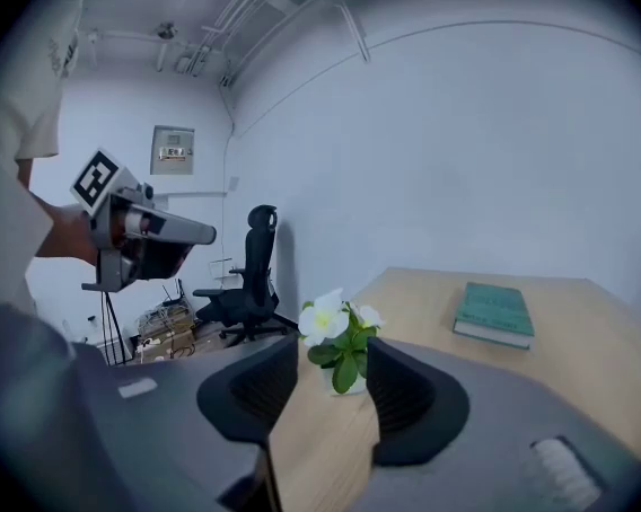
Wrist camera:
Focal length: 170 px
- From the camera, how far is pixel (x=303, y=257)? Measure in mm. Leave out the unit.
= 1247
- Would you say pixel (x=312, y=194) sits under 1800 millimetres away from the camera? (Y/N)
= Y
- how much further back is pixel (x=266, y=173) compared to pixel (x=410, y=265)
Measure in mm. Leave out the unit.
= 569
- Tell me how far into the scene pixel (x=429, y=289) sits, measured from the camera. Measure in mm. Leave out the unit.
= 500
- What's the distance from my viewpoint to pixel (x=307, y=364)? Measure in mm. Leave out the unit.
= 264
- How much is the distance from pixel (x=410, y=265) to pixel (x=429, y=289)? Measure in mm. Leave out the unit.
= 296
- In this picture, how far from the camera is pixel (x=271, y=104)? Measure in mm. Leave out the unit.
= 1205
